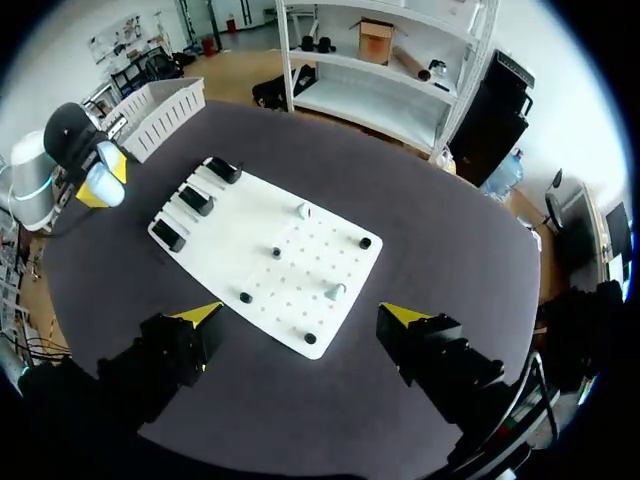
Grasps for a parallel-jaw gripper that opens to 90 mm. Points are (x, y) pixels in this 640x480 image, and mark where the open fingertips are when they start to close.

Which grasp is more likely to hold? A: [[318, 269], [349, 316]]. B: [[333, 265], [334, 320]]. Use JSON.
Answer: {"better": "B", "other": "slips"}

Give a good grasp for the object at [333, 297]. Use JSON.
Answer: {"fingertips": [[330, 279], [342, 305]]}

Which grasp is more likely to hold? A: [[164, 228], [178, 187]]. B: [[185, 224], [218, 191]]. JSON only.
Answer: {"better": "B", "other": "misses"}

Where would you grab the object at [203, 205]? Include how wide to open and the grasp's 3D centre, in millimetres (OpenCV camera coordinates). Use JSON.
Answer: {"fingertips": [[190, 217], [209, 193]], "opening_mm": 43, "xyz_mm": [-148, -39, 262]}

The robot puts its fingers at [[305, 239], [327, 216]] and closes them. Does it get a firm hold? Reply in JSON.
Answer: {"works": false, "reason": "slips"}

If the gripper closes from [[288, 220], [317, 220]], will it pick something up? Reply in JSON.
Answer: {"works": true}

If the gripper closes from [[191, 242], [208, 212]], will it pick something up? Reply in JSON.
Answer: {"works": false, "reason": "finger_hits_object"}

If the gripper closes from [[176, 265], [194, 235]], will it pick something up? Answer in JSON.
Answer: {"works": true}

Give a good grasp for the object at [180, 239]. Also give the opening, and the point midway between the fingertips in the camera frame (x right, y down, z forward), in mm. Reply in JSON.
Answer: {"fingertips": [[177, 233], [192, 266]], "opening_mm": 56, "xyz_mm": [-155, 20, 234]}

